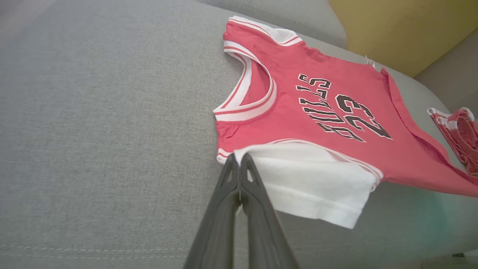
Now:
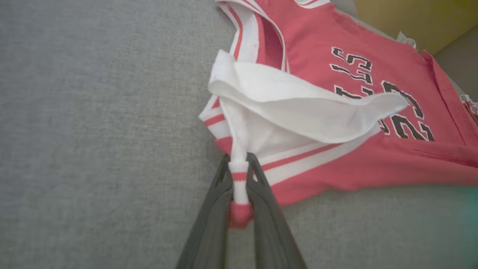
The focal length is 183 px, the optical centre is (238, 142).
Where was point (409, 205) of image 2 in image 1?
hidden
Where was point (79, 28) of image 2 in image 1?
[146, 75]
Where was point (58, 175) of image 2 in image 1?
[142, 149]
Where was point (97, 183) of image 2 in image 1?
[159, 153]
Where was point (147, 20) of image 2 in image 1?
[181, 69]
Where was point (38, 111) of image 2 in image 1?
[131, 119]
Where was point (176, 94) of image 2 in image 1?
[197, 111]
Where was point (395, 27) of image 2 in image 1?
[378, 50]
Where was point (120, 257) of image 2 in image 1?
[169, 187]
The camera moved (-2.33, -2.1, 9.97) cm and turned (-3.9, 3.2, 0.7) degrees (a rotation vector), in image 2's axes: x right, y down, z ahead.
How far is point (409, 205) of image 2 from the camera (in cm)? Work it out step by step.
Same point in image 1: hidden, so can't triangulate
Depth by eye ~ 16.8 cm
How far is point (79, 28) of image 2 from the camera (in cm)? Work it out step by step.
Same point in image 1: (146, 75)
Lens distortion: too large to triangulate
Depth by eye ~ 12.0 cm
